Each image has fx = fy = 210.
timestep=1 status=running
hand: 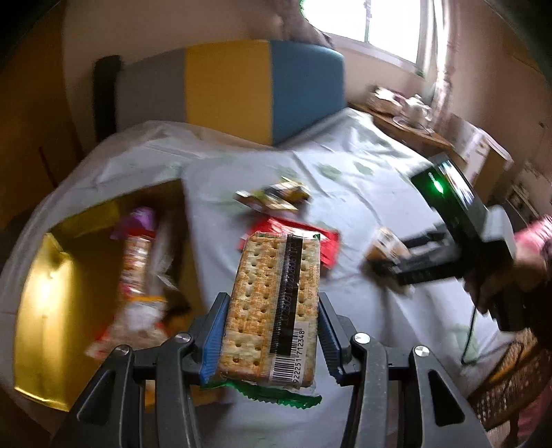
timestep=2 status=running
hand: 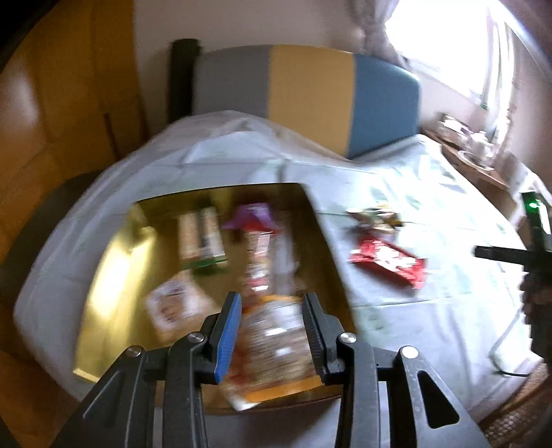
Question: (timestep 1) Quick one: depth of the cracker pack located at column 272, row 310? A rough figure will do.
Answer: 0.10 m

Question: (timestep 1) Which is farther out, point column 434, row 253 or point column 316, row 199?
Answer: Point column 316, row 199

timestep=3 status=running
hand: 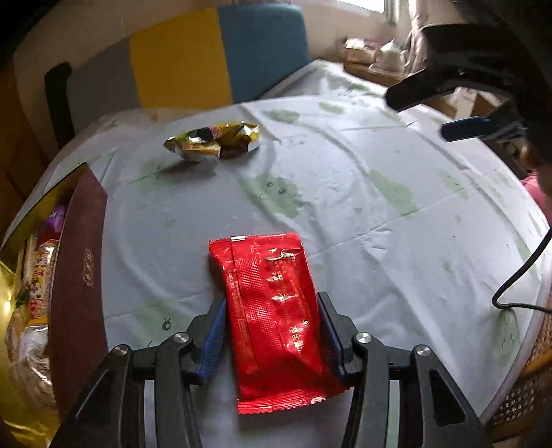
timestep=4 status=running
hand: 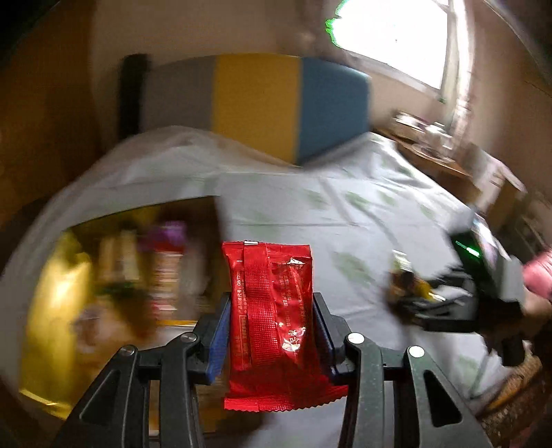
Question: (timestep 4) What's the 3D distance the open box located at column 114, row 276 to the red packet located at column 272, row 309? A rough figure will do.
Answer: 0.22 m

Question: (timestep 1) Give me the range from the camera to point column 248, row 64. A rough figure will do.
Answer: 0.67 m

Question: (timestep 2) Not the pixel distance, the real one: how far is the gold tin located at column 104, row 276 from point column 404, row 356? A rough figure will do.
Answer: 0.29 m

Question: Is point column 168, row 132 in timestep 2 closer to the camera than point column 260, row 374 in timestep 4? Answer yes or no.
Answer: No

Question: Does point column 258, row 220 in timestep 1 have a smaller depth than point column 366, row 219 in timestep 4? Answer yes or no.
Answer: Yes

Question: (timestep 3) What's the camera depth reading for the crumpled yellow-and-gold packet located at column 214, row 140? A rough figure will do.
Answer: 0.22 m

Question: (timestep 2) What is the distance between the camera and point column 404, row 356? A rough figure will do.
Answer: 0.06 m

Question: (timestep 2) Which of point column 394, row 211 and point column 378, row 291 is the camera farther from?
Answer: Point column 394, row 211

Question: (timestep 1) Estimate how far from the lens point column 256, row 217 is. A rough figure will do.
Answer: 0.30 m

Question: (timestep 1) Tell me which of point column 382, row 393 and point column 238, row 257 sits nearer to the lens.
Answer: Point column 382, row 393

